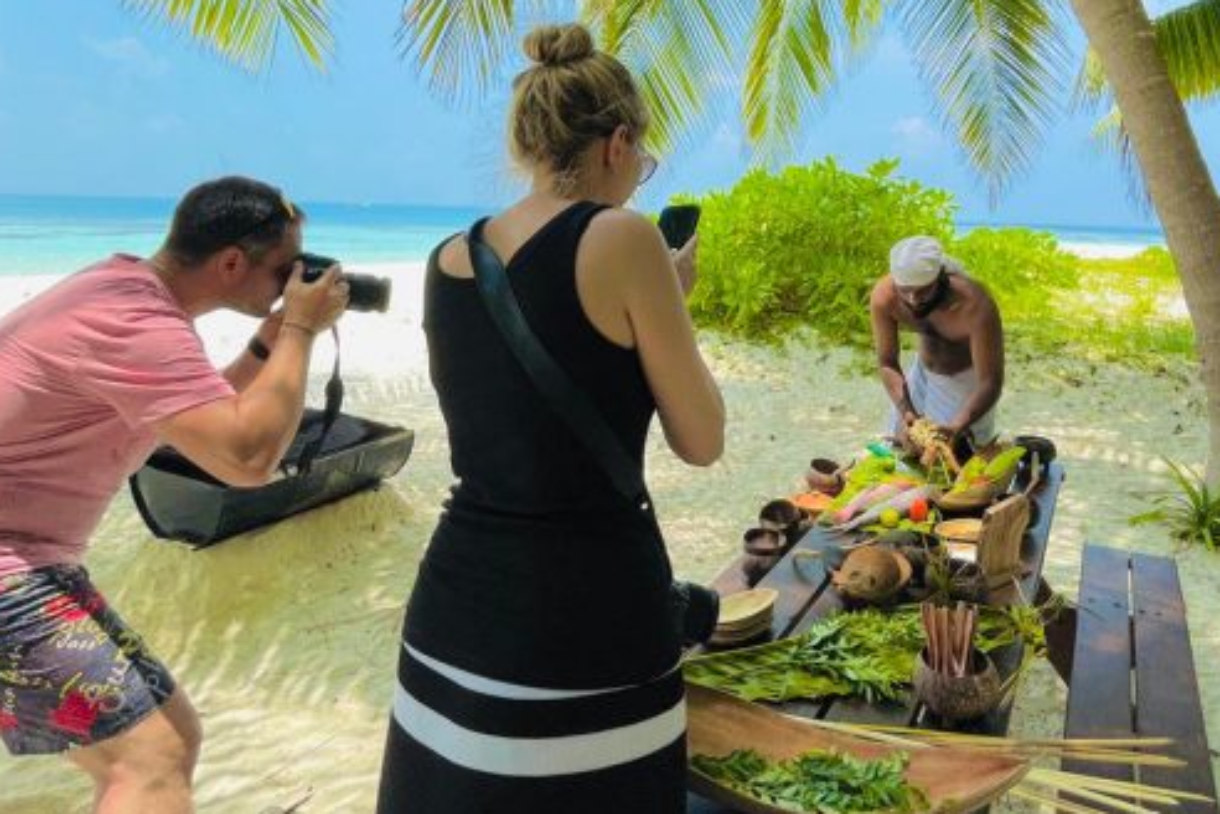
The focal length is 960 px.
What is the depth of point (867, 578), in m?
2.39
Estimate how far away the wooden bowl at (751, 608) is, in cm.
226.2
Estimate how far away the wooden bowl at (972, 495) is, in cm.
286.7
